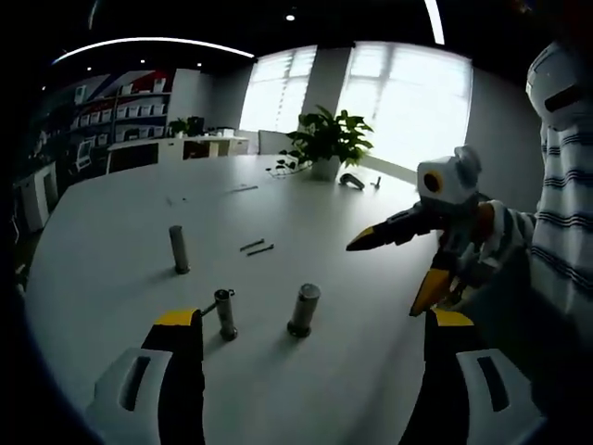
Prompt: Q: distance between the spot at pixel (145,238) and the spot at pixel (226,217) in cm?
Response: 18.4 centimetres

Prompt: Q: distance between the spot at pixel (281,285) and the spot at pixel (390,106) in cm?
Response: 267.2 centimetres

Prompt: Q: distance between the spot at pixel (355,61) and the spot at pixel (180,154) in cm?
Response: 284.8 centimetres

Prompt: Check the photo: how much farther is the spot at pixel (390,106) than the spot at pixel (226,217) in cm?
Response: 166.2 centimetres

Prompt: Is the spot at pixel (355,61) more in the foreground than the spot at pixel (268,387)?
Response: Nope

Prompt: I'm trying to figure out if the spot at pixel (180,154) or the spot at pixel (145,238) is closer to the camera. Which?
Response: The spot at pixel (145,238)

Prompt: I want to know how far the spot at pixel (281,285) is from the camera. Measure in cm.
Response: 25.8 centimetres

